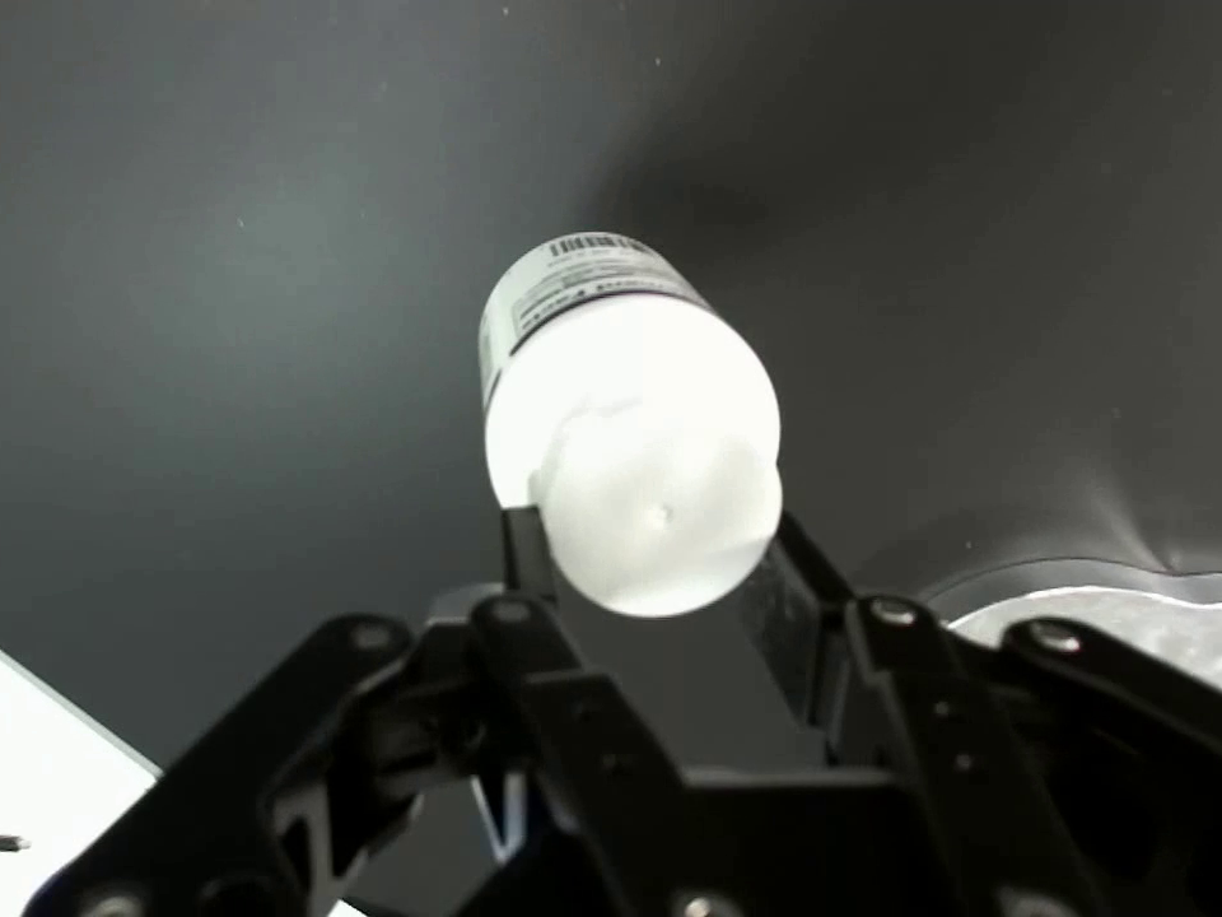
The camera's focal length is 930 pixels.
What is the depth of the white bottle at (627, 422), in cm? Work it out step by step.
True size ≈ 4.7 cm
Opposite edges: (534, 505), (732, 329)
Size in the image = √((732 − 534)² + (505 − 329)²) = 265 px
Depth = focal length × true size / size in the image = 930 × 4.7 / 265 = 16.5 cm
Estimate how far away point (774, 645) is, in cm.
15.3
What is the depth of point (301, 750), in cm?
9.7
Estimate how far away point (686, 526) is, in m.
0.163
